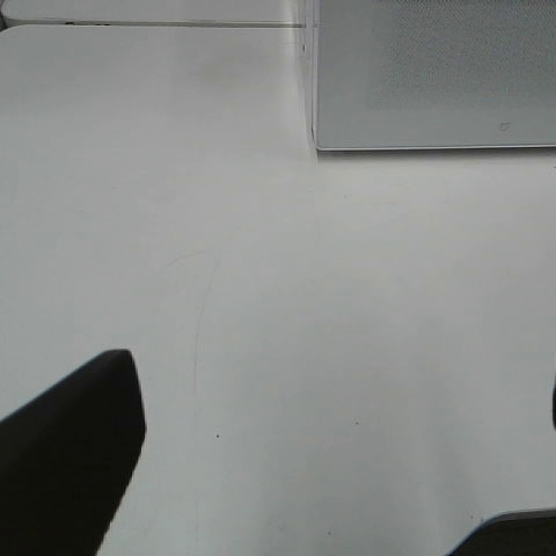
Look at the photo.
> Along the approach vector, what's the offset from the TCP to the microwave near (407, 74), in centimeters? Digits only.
40.8
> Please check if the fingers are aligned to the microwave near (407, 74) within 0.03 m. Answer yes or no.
no
